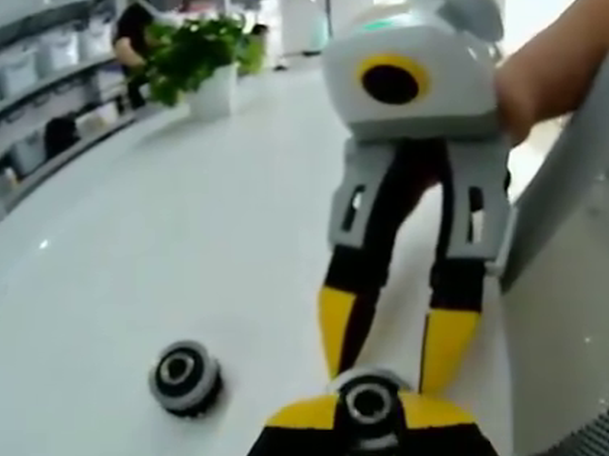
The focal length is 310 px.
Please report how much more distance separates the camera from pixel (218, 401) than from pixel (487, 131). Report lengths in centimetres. approximately 2.7cm
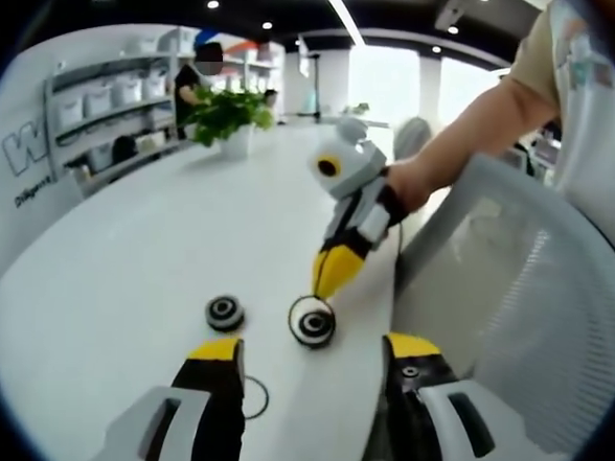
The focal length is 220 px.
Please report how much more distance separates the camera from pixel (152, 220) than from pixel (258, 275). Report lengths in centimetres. approximately 13.7cm
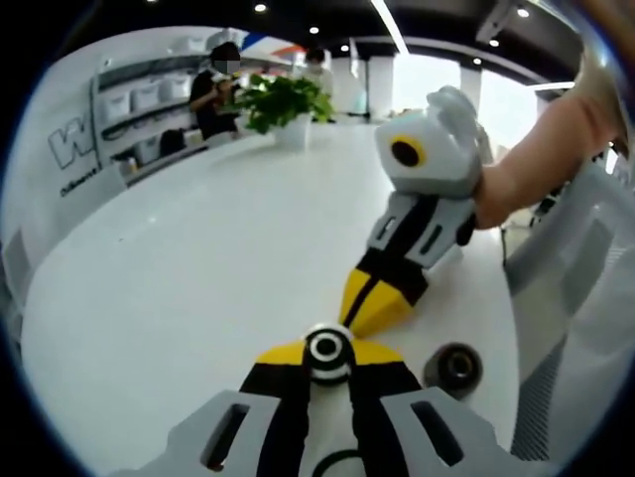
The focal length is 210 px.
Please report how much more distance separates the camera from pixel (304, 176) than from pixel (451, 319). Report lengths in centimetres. approximately 28.5cm
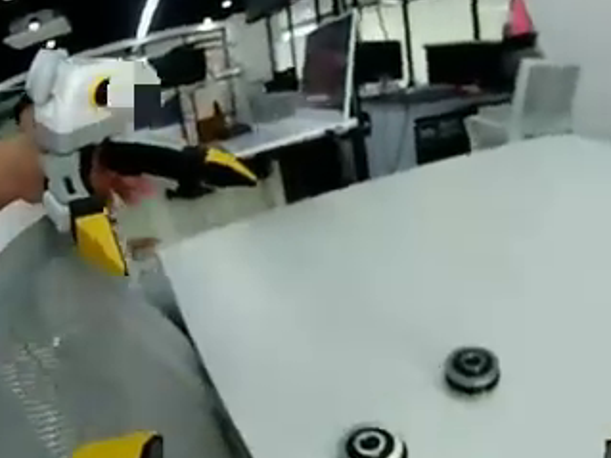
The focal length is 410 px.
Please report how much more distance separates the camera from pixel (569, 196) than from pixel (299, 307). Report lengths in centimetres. approximately 17.5cm
